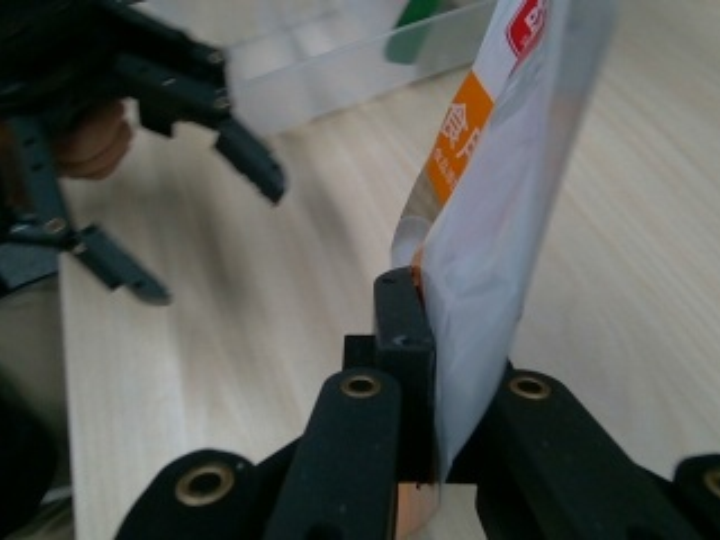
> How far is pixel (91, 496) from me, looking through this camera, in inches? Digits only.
8.6
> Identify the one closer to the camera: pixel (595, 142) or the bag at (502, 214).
bag at (502, 214)
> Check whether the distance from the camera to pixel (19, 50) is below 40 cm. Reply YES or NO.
YES
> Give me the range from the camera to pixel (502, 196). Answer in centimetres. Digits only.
7.0
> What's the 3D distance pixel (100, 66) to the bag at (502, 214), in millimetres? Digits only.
198
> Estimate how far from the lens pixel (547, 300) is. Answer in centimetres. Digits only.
24.5
